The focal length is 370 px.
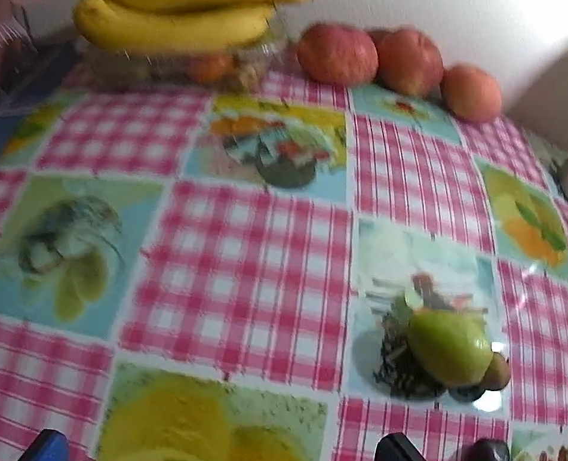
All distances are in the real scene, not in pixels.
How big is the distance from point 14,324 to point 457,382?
26.0cm

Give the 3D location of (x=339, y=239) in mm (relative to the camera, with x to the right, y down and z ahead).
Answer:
(36, 5, 238)

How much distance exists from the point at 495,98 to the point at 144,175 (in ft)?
1.193

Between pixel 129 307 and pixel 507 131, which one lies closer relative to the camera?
pixel 129 307

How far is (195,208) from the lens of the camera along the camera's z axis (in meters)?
0.235

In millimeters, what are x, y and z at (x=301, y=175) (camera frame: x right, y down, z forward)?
(13, -40, 264)

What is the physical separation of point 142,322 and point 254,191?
11.5 centimetres

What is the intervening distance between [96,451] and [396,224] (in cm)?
23.6

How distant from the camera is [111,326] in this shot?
0.180m

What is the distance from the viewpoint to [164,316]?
0.189 m

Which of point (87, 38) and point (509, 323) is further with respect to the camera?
point (87, 38)

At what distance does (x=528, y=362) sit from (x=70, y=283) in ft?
1.026

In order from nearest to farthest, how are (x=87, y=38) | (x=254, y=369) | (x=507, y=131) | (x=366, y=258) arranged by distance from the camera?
(x=254, y=369), (x=366, y=258), (x=87, y=38), (x=507, y=131)

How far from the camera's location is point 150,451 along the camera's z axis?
145 mm

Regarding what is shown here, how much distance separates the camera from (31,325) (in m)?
0.171

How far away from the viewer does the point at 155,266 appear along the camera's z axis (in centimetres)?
20.7

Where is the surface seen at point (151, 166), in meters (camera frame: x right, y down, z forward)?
(-0.093, -0.050, 0.252)

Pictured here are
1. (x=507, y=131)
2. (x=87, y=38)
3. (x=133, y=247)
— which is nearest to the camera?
(x=133, y=247)

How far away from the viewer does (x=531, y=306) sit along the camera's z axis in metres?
0.240

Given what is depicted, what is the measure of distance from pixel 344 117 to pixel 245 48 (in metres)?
0.104

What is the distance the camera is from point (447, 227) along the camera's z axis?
263mm

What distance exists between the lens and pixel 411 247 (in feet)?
0.805

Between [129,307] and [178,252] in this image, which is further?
[178,252]
